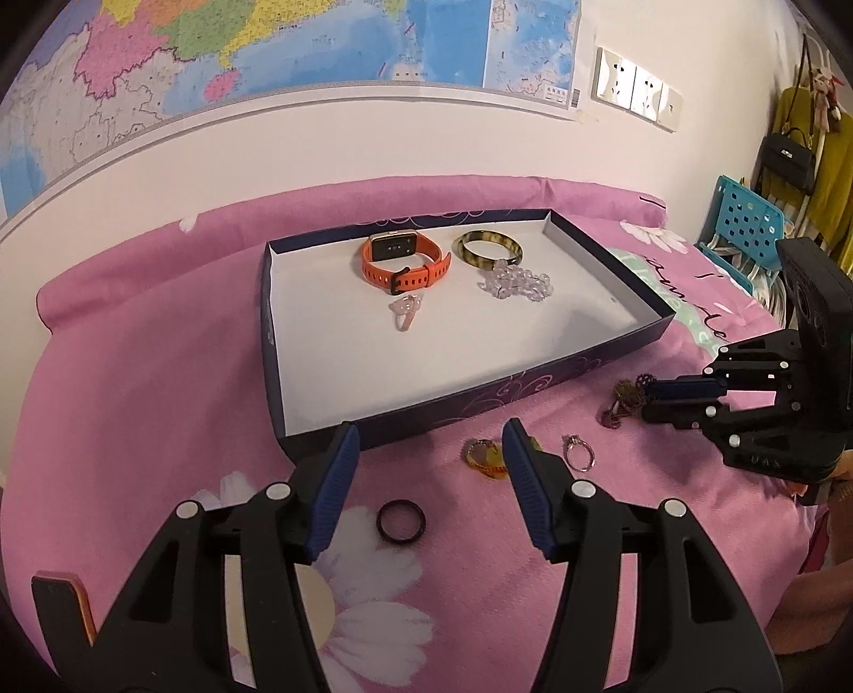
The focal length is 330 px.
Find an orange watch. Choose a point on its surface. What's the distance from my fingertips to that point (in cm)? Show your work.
Where the fingertips would meet: at (429, 429), depth ≈ 13.1 cm
Orange watch: at (395, 244), depth ≈ 26.8 cm
Ahead = object depth - fingertip depth = 26.8 - 13.1 = 13.7 cm
Right of the fingertips ≈ -2.9 cm
Down from the fingertips ≈ -12.0 cm
Straight-line distance = √(ahead² + right² + down²) = √(13.7² + (-2.9)² + (-12.0)²) = 18.4 cm
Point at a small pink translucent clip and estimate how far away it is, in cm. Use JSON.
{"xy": [404, 306], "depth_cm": 23.1}
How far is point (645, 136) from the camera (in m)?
0.389
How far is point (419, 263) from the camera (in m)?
0.276
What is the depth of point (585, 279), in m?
0.289
